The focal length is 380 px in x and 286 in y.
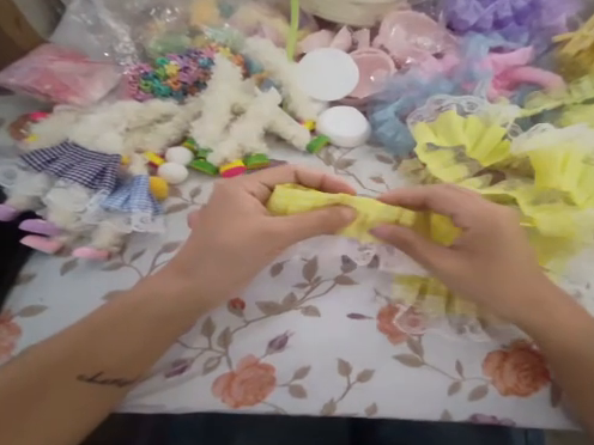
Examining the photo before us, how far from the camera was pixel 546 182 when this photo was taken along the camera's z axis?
25.4cm

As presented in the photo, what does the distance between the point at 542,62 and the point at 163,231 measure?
39.0 cm

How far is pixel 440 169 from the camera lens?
0.966 feet

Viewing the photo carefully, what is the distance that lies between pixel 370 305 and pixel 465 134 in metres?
0.193

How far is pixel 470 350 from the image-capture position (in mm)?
247

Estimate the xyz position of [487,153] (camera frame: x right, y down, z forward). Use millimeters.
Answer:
(160, -77, 302)

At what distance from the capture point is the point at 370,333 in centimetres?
25.8

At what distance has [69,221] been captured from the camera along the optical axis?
0.959ft

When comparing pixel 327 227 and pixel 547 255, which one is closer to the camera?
pixel 327 227

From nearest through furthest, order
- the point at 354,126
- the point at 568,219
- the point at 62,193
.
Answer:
the point at 568,219, the point at 62,193, the point at 354,126

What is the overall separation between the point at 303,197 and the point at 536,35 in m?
0.322

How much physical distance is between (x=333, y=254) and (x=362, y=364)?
10.8cm

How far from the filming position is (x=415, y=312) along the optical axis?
0.262 m

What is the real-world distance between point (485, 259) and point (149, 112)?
0.305 meters

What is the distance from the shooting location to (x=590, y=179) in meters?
0.258

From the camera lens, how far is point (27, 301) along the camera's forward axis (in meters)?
0.285

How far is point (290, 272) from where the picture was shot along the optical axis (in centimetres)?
28.7

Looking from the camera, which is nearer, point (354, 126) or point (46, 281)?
point (46, 281)

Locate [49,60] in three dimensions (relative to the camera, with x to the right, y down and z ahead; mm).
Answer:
(-201, -178, 361)

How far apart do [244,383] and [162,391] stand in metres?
0.052

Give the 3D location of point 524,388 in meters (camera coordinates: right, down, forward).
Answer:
(0.159, 0.154, 0.235)

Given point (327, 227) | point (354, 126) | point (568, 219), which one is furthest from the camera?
point (354, 126)
